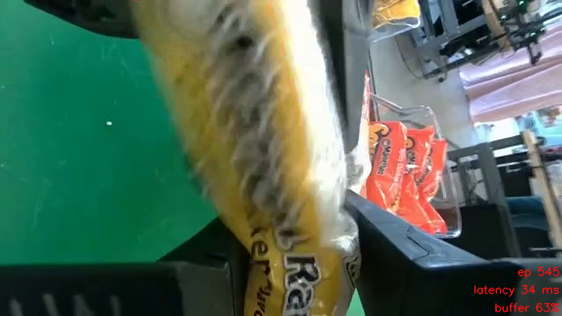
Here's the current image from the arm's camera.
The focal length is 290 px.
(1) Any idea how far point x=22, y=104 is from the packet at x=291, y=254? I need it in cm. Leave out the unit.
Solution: 21
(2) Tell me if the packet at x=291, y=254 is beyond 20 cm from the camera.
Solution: No.
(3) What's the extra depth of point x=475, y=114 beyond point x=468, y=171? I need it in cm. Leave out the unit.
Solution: 113
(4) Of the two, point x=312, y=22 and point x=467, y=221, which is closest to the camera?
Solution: point x=312, y=22
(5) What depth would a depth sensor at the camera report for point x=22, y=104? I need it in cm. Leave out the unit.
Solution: 18
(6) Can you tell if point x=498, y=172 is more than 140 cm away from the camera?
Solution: Yes.
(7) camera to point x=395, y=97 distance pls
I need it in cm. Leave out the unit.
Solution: 268
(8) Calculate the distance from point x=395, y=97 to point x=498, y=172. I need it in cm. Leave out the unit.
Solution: 156
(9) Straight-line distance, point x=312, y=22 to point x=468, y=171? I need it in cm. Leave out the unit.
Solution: 365
